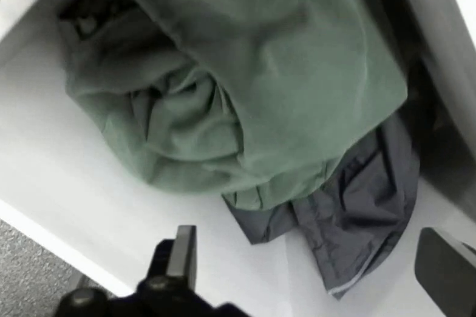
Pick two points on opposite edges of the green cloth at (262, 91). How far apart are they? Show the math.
Physical span ≈ 36.7 cm
Endpoints: (67, 91), (405, 91)
Apparent span = 405 − 67 = 338 px
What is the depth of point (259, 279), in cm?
67.8
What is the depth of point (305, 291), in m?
0.726
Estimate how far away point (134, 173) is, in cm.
49.6
